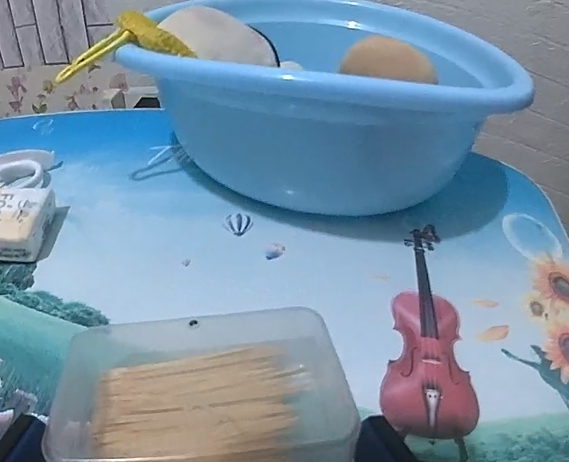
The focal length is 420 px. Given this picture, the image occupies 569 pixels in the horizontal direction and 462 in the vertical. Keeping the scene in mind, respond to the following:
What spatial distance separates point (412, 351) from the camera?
175 millimetres

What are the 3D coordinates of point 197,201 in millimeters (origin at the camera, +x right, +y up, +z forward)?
(-51, 19, 247)

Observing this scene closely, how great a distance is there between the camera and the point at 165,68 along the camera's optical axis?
0.527 ft

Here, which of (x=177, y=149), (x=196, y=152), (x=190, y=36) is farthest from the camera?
(x=177, y=149)

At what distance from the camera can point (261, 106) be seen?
170mm

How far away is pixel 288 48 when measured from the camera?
0.339m

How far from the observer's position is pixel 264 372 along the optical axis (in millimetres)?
116

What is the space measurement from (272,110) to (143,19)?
4.33 inches

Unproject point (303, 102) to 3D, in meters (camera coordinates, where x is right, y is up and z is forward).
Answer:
(0.009, 0.050, 0.158)

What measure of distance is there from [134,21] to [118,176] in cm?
11.2

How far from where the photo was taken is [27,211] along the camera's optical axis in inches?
7.87

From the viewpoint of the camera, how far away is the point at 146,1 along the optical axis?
0.713 metres

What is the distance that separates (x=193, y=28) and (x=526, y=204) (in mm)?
254

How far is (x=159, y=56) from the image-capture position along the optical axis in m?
0.165

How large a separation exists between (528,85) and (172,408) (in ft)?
0.753

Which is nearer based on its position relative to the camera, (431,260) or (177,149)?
(431,260)

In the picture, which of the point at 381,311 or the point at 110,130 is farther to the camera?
the point at 110,130

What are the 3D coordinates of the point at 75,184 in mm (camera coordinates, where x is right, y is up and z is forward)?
(-141, 36, 262)

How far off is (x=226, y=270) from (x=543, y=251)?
206mm

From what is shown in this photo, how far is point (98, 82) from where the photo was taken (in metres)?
0.859

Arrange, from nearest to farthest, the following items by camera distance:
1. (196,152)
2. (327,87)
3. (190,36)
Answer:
(327,87) < (190,36) < (196,152)

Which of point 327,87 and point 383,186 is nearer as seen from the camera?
point 327,87

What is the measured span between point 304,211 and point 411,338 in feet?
0.292
